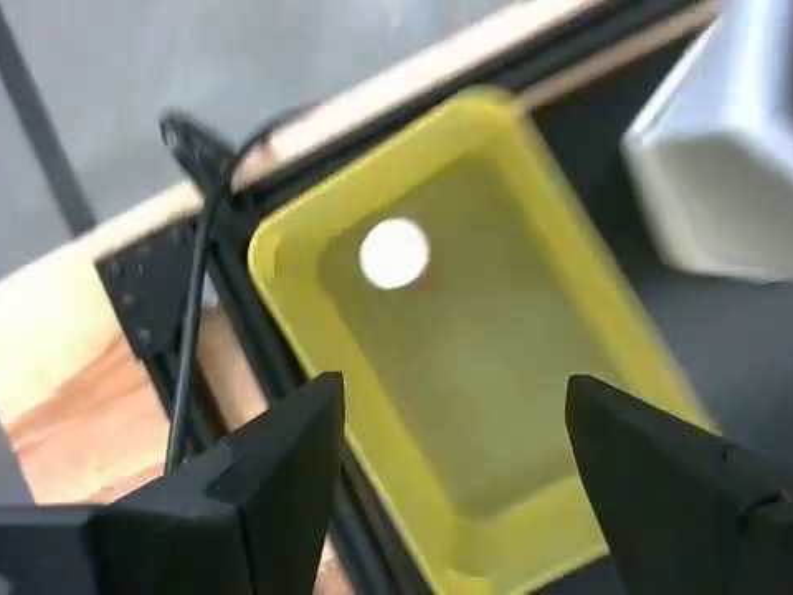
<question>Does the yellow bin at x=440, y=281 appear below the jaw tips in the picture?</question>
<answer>No.</answer>
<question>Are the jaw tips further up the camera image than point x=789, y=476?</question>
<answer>Yes.</answer>
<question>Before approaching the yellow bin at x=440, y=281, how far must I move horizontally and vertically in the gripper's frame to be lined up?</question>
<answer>7 millimeters right, 38 millimeters down.</answer>
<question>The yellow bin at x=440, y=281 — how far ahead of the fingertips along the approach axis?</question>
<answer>Approx. 194 millimeters.</answer>
